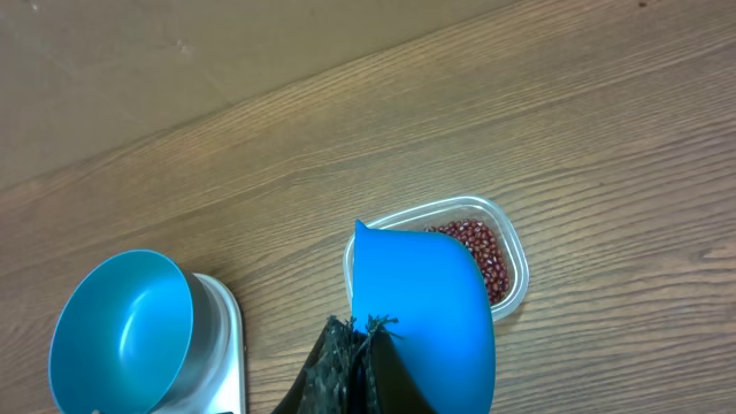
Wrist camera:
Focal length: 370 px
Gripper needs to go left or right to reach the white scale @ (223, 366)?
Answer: left
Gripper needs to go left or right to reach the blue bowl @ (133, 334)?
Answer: left
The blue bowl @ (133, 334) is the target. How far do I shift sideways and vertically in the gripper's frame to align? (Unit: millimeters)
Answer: 269 mm left, 243 mm down
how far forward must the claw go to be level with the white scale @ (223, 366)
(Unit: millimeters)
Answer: approximately 221 mm
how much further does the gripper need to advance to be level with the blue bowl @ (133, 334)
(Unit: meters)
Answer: approximately 0.254 m
